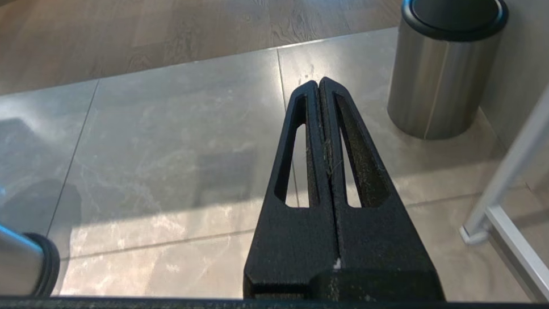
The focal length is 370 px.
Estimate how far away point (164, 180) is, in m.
0.892
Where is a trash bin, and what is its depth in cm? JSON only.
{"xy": [453, 12], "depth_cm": 71.7}
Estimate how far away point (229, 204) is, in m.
0.829
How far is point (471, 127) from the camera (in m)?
0.885
